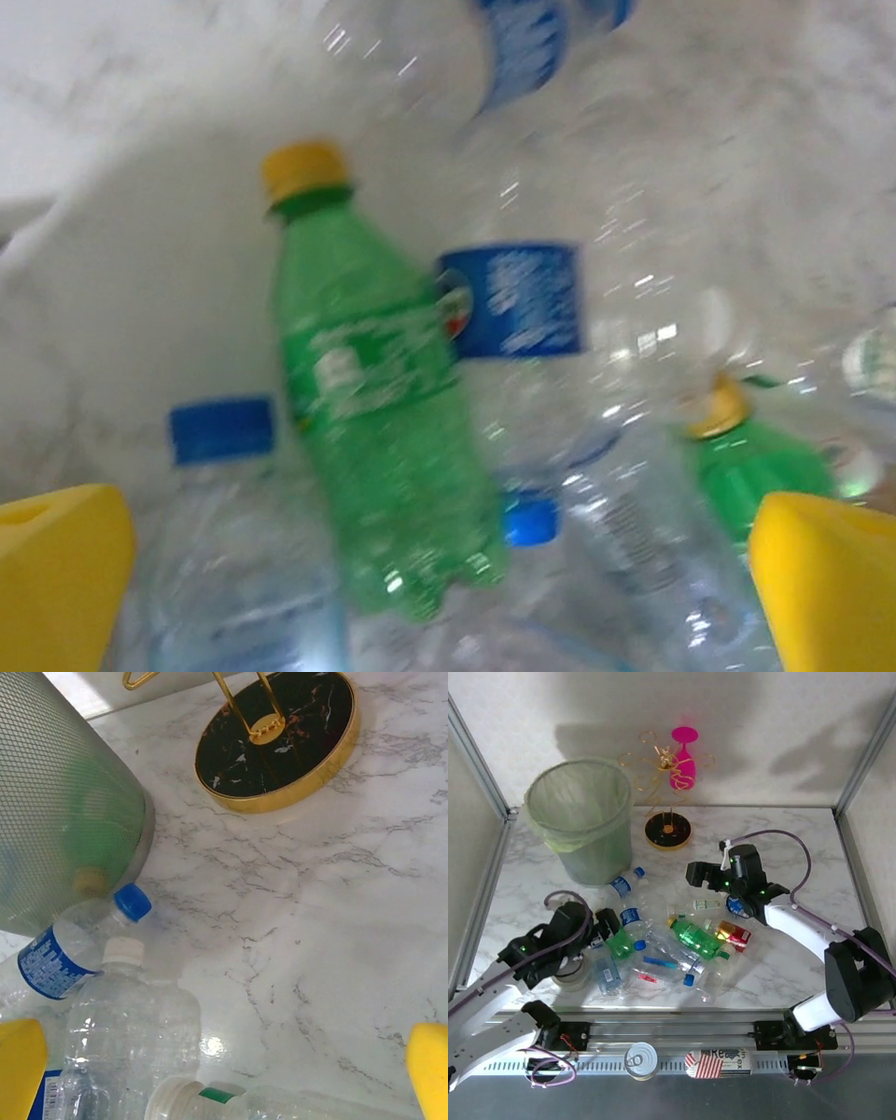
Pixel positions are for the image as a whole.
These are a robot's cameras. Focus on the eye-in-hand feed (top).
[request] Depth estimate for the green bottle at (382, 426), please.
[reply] 7.4 inches
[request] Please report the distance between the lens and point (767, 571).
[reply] 3.6 inches
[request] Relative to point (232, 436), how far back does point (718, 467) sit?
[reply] 3.5 inches
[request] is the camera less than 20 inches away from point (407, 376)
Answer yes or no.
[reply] yes
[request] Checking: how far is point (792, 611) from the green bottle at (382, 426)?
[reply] 4.8 inches
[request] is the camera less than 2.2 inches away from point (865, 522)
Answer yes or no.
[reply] no
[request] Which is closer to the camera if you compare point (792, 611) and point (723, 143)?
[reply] point (792, 611)
